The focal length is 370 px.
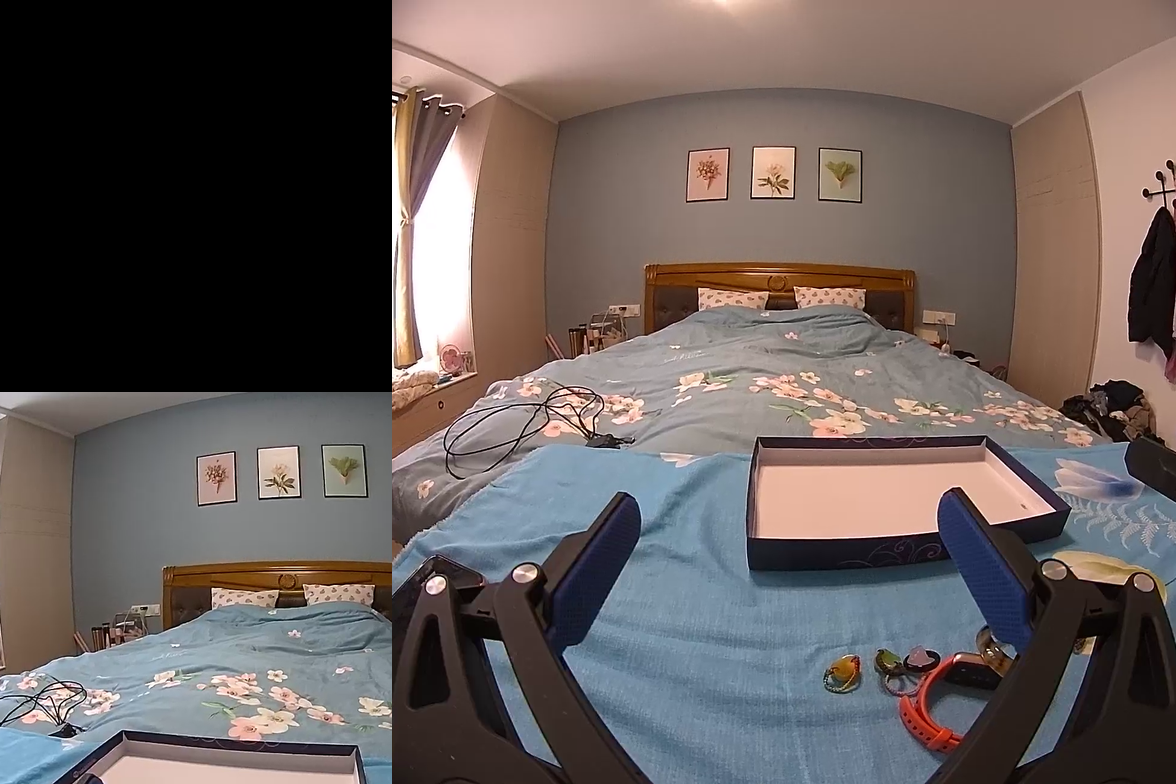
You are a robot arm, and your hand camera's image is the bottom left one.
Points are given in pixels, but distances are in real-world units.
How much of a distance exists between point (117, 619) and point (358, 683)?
2.225 metres

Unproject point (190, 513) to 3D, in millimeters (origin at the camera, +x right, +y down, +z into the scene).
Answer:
(-52, -565, 2703)

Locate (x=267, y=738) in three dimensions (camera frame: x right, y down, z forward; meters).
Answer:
(0.123, 0.260, 0.588)

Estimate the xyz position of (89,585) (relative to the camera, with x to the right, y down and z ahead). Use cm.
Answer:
(-91.6, -4.7, 306.6)

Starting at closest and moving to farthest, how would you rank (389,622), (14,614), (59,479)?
(389,622), (14,614), (59,479)

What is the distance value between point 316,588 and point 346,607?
0.268m

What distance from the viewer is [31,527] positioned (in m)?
2.700

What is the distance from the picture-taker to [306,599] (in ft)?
7.295

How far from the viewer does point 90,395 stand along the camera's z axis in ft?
8.012

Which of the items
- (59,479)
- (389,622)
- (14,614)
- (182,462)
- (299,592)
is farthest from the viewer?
(59,479)

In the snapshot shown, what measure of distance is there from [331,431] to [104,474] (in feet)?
6.016

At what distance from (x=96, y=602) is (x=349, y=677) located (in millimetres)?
2393

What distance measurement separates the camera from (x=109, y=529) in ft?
9.777

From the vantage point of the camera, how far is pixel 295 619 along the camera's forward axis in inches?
79.55

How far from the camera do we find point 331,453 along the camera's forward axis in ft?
7.594

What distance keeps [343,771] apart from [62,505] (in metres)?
3.148

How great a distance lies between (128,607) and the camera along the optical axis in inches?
114.65

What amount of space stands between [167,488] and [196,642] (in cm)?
150.7

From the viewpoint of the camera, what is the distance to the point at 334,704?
32.77 inches

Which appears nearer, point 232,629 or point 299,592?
point 232,629

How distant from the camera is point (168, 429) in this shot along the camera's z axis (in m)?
2.781

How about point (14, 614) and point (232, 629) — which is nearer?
point (232, 629)

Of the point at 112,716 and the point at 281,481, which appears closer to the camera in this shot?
the point at 112,716
